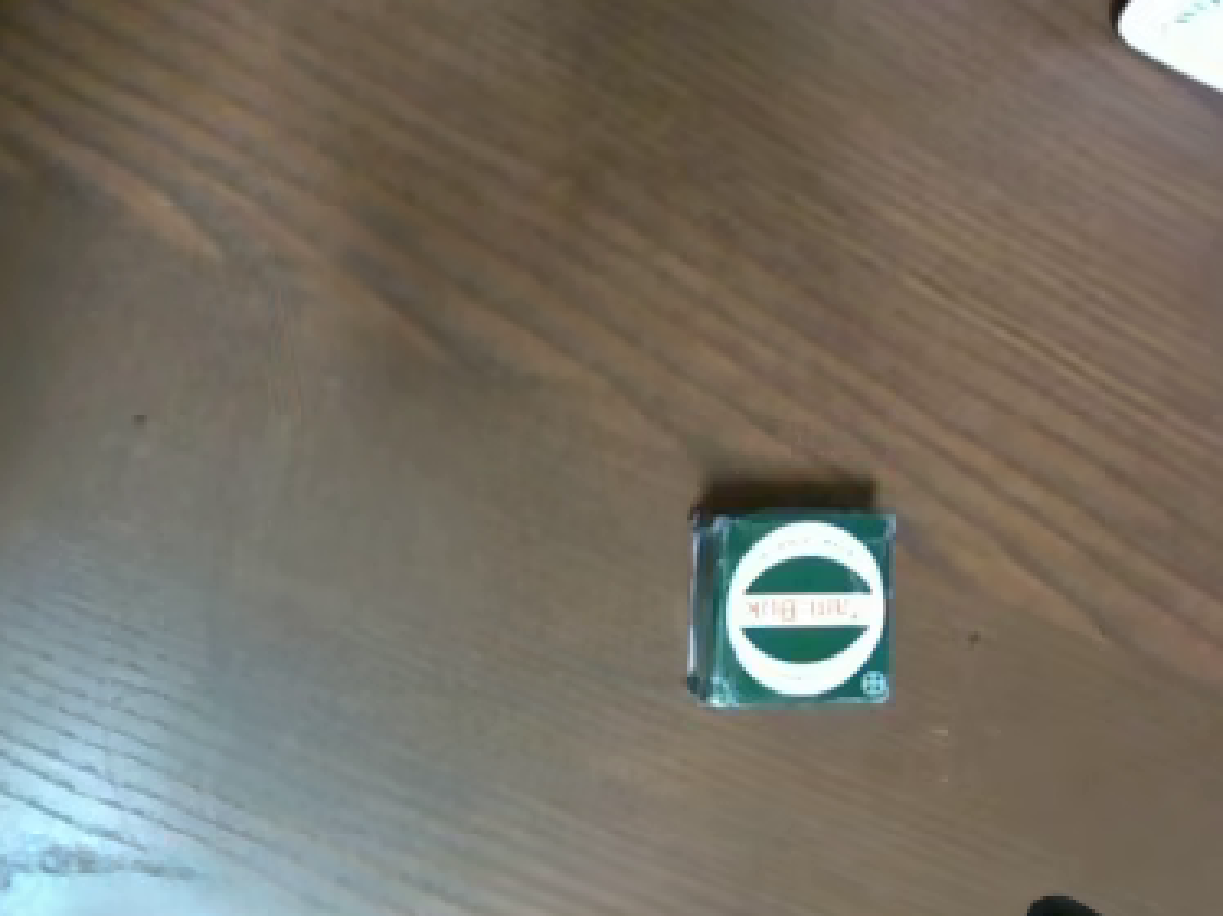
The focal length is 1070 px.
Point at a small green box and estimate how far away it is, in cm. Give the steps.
Location: (792, 567)
Edges: (691, 608), (891, 608)
Span in the image = 891 - 691 = 200 px
Physical span ≈ 6.7 cm
Distance from the camera = focal length · physical span / span in the image = 1070 · 6.7 / 200 = 35.8 cm
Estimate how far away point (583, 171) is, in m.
0.348
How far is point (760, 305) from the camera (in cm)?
36.2
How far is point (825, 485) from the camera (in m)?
0.370
